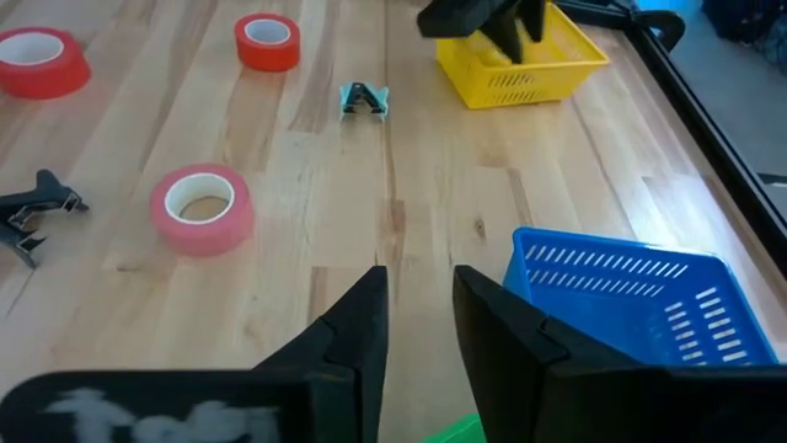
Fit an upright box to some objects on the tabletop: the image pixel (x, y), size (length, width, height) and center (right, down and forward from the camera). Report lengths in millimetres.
pink tape roll: [218, 235], [59, 59, 25], [-126, -6, 268] mm

